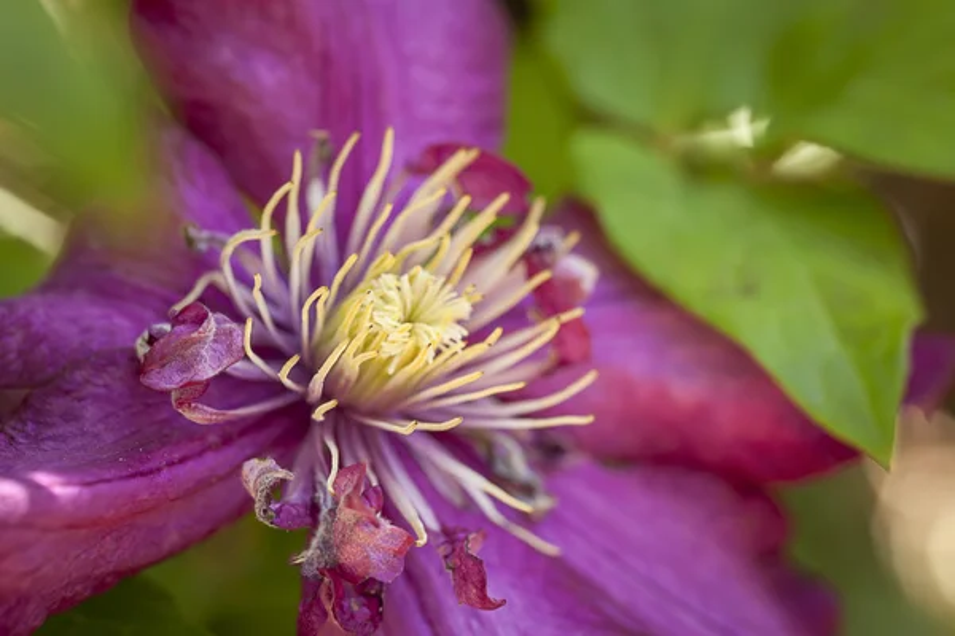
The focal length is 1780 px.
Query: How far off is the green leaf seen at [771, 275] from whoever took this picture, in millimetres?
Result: 188 millimetres
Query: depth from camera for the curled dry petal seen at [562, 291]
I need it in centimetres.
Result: 17.8 centimetres
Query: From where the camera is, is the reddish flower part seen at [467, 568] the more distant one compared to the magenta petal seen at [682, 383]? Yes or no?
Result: no
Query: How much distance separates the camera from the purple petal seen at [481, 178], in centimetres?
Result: 17.3 centimetres
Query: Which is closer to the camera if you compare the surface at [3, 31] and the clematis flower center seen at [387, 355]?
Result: the surface at [3, 31]
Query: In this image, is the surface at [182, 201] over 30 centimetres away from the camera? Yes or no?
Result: no
